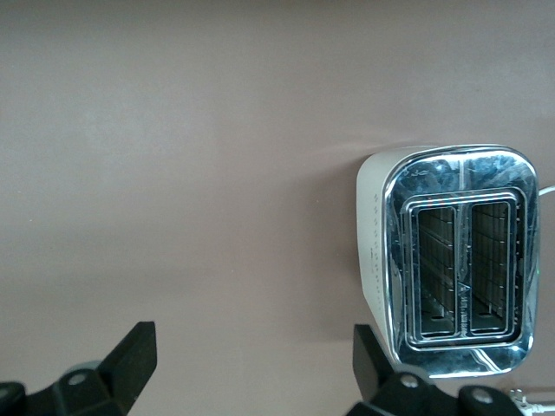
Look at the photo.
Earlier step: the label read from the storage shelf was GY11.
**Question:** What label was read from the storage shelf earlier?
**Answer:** The label read from the storage shelf was GY11.

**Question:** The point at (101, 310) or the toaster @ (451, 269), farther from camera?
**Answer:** the point at (101, 310)

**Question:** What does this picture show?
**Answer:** A two-slot toaster with a shiny metal top sits on a plain pale surface, with black gripper fingers at the bottom edge.

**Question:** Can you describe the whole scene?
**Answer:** The view looks down on a plain, pale surface that is mostly empty. A white toaster with a reflective metal top is on the right, with a white cord beside it. Two black gripper fingers reach in from the bottom edge.

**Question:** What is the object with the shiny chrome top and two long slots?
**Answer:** A toaster

